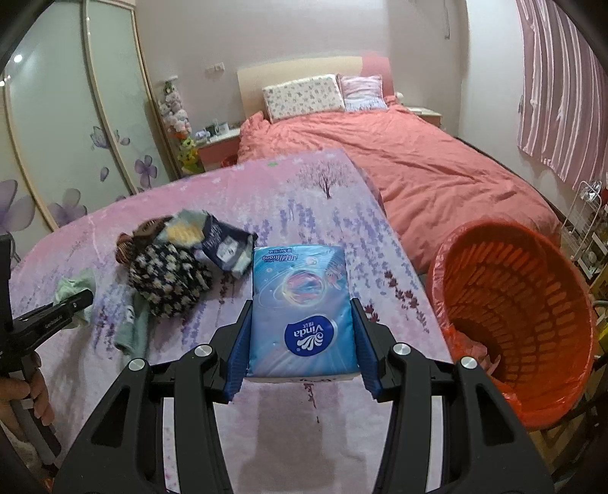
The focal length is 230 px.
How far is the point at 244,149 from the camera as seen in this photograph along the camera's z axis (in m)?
1.34

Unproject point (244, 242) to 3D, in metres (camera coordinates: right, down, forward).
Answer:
(-0.062, -0.005, 0.232)

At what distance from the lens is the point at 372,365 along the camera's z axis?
7.3cm

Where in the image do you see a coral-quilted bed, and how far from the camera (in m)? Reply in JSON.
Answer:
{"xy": [418, 163], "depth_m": 0.919}

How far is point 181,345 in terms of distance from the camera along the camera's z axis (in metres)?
0.17

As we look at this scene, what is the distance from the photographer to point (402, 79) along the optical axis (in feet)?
5.94

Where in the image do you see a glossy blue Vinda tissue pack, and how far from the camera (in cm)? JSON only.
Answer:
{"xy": [302, 304], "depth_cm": 10.6}

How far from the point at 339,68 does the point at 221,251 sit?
7.250 ft

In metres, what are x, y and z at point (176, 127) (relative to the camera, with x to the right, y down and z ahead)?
(-1.158, -1.080, 1.667)

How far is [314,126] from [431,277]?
1564 mm

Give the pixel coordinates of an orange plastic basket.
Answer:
(532, 304)

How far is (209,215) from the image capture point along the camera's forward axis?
0.762ft

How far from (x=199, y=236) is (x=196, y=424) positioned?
0.20 metres

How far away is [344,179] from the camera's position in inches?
13.54

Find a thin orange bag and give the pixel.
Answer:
(464,338)

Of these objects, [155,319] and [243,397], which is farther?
[155,319]

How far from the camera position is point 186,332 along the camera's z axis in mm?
183

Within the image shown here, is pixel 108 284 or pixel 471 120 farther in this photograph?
pixel 471 120

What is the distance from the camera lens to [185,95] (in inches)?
64.20

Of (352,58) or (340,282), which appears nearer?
(340,282)

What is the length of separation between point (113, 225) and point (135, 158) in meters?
1.50
